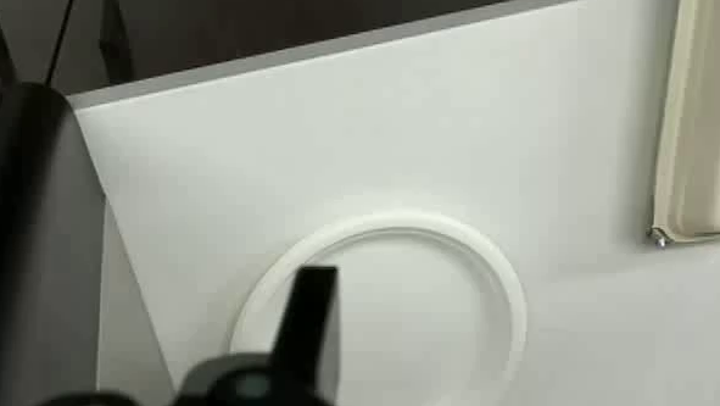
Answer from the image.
Is the white plate at (427,327) at less than 1 m from the camera? (Y/N)
=> Y
Check whether the distance from the camera to the point at (468,345) exceeds 0.4 m. (Y/N)
=> Y
Find the real distance, not the image one, between the point at (414,78) and the point at (476,271). In m, please. Tell me briefly.
=> My estimate is 0.142 m.
